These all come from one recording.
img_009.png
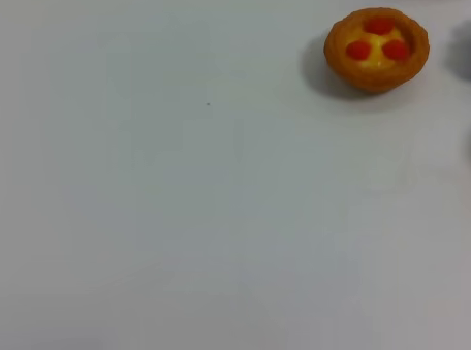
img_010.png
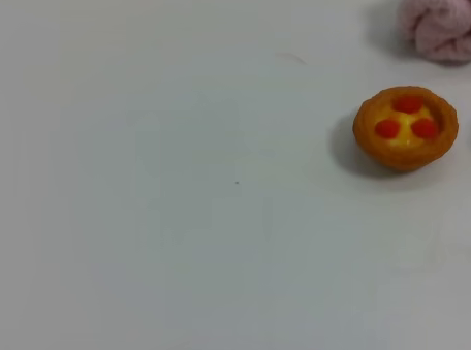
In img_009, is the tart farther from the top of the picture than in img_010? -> No.
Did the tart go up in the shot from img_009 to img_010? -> No.
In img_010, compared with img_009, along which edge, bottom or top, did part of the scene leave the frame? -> Bottom.
